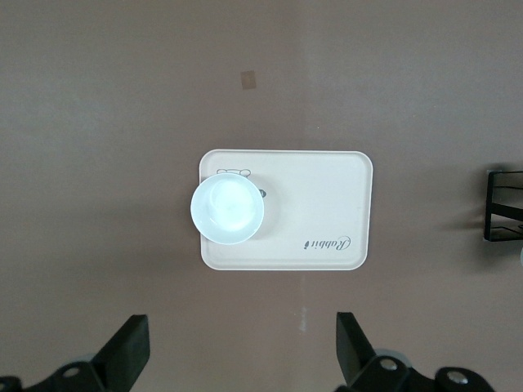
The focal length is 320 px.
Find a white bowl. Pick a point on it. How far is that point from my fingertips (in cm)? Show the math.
Where the fingertips would meet: pixel (244, 319), depth ≈ 16.4 cm
White bowl: pixel (227, 202), depth ≈ 54.9 cm
Ahead = object depth - fingertip depth = 54.9 - 16.4 = 38.5 cm
Right of the fingertips ≈ -5.3 cm
Down from the fingertips ≈ -5.8 cm
Distance = √(ahead² + right² + down²) = √(38.5² + (-5.3)² + (-5.8)²) = 39.3 cm
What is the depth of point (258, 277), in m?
0.594
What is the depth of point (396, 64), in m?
0.539
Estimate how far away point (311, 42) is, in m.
0.529
